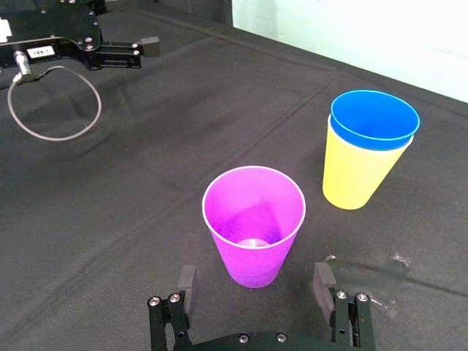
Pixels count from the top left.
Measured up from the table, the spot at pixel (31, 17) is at five inches.
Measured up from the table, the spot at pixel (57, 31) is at five inches.
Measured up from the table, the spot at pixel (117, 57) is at four inches.
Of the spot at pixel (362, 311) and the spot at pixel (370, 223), the spot at pixel (370, 223) is lower.
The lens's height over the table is nine inches.
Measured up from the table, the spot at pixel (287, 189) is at three inches.
